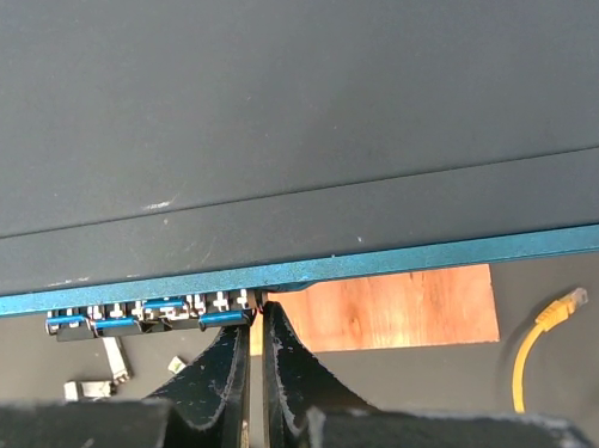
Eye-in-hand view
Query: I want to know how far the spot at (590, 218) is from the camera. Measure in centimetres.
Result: About 10 centimetres.
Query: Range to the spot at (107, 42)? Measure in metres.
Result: About 0.12 metres.
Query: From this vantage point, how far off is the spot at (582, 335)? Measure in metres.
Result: About 0.36 metres.
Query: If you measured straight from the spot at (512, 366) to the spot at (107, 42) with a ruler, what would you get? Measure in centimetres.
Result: About 36 centimetres.
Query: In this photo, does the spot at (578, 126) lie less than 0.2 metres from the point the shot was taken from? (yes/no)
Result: Yes.
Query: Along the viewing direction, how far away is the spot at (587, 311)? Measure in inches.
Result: About 14 inches.
